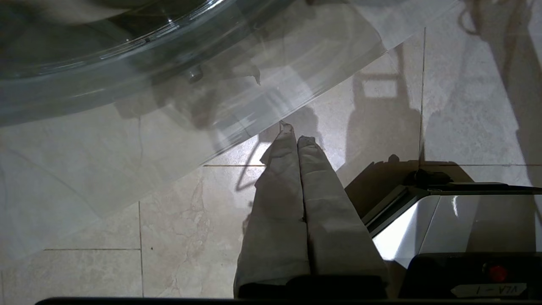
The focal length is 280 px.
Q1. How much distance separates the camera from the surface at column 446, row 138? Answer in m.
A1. 0.652 m

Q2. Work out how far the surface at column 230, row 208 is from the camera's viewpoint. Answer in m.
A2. 0.661 m

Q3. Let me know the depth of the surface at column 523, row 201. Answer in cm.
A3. 41.0 cm

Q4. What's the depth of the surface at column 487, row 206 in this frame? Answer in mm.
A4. 410 mm

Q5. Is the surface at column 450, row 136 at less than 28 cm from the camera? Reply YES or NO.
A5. NO

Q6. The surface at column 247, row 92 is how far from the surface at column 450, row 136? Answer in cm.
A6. 49.7 cm

